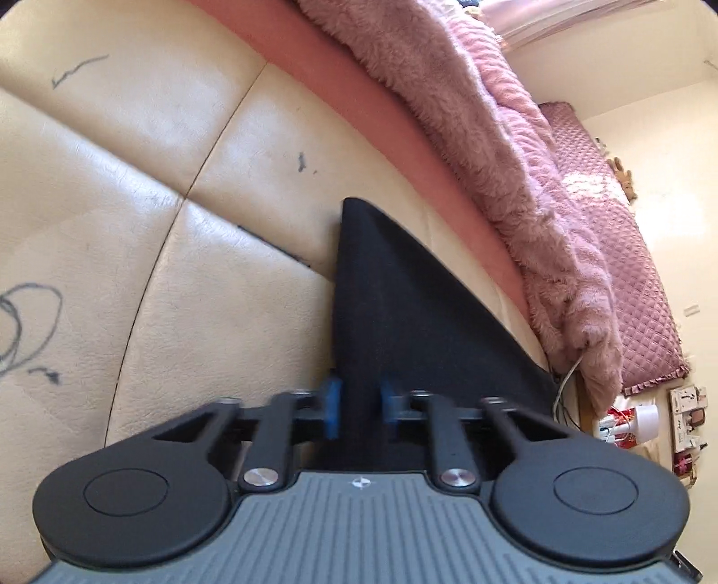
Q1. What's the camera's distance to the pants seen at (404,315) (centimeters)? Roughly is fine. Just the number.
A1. 19

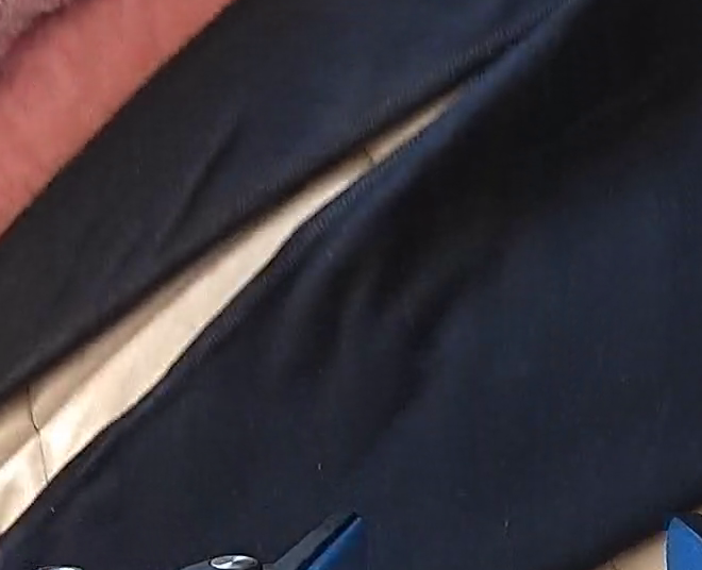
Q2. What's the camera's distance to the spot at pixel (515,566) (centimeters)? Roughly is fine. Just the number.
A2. 18

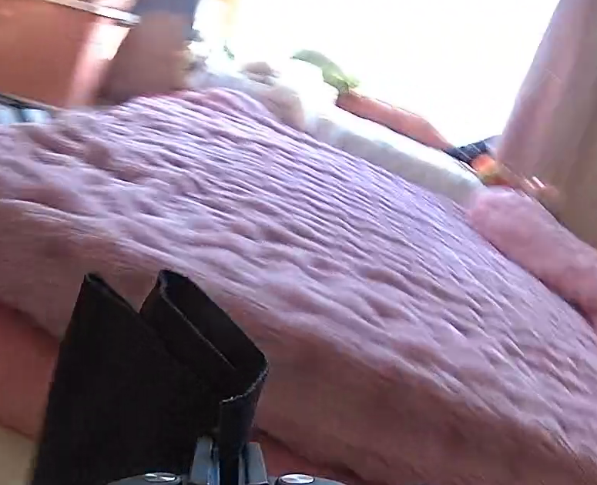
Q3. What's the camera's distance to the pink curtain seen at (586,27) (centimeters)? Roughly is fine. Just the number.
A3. 200

